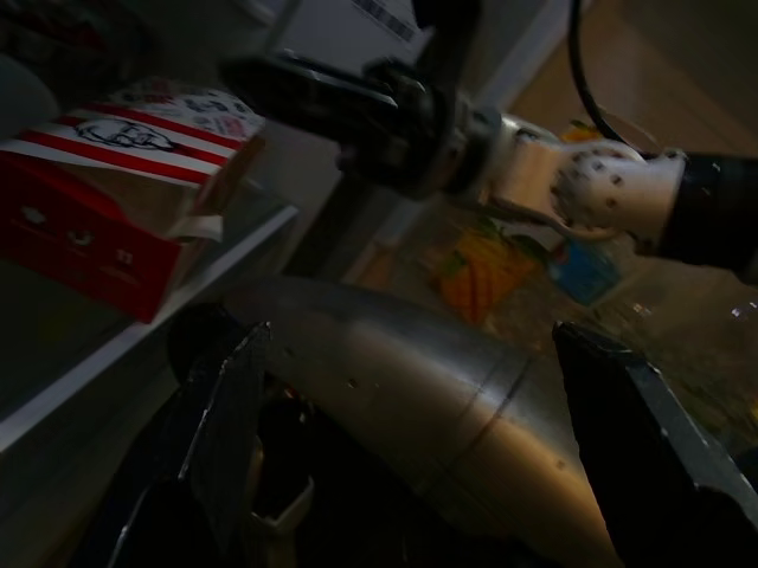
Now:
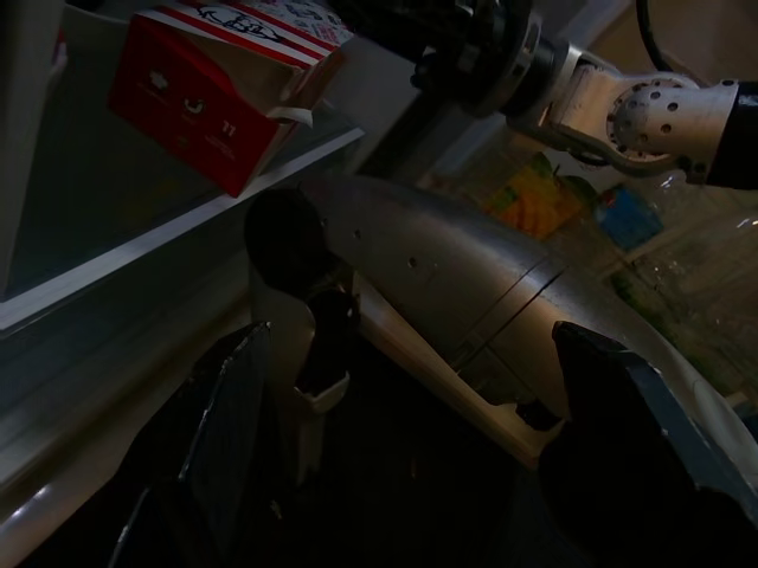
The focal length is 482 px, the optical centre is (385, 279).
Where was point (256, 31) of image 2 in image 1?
[145, 142]
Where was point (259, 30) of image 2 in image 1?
[150, 140]
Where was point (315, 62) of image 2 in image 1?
[217, 168]
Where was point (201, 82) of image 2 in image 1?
[83, 212]
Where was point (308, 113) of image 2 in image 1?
[218, 220]
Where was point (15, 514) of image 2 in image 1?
out of view
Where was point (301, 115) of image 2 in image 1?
[208, 226]
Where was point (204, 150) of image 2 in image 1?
[101, 281]
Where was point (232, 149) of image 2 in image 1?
[133, 278]
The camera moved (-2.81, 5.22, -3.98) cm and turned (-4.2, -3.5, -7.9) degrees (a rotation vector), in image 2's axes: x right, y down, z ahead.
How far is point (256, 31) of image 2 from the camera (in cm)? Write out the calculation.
In image 1: (145, 142)
Lens distortion: small
Without the rotation = (145, 142) rotated by (4.2, 3.5, 7.9) degrees = (198, 77)
Shift in x = 198 - 256 = -58 px
Pixels from centre = 198 - 385 = -187 px
Depth = (focal length * move right - pixels from centre * move ahead) / shift = (482 * (-2.81) - (-187) * (-3.98)) / (-58) = (-1354.42 - 744.26) / (-58) = -2098.68 / (-58) = 36.2 cm
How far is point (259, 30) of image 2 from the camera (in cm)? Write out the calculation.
In image 1: (150, 140)
Lens distortion: small
Without the rotation = (150, 140) rotated by (4.2, 3.5, 7.9) degrees = (203, 76)
Shift in x = 203 - 259 = -56 px
Pixels from centre = 203 - 385 = -182 px
Depth = (focal length * move right - pixels from centre * move ahead) / shift = (482 * (-2.81) - (-182) * (-3.98)) / (-56) = (-1354.42 - 724.36) / (-56) = -2078.78 / (-56) = 37.1 cm
